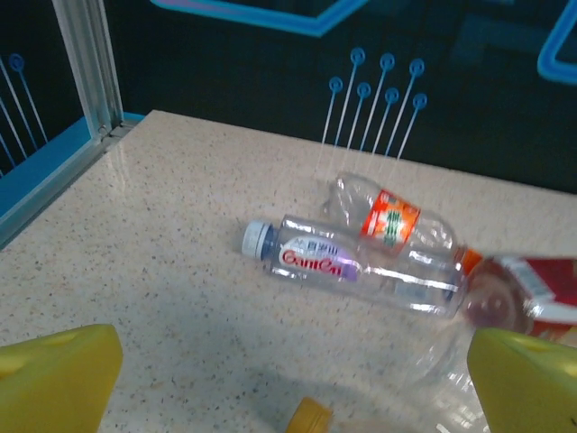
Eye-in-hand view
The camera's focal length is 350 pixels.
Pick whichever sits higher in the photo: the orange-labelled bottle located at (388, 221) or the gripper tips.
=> In the photo, the orange-labelled bottle located at (388, 221) appears higher than the gripper tips.
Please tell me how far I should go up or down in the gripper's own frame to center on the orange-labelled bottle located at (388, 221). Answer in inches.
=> The gripper should go 3.0in down.
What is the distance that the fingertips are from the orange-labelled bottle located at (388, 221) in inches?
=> Something like 9.7in.
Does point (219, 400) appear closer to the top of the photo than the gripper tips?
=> No.
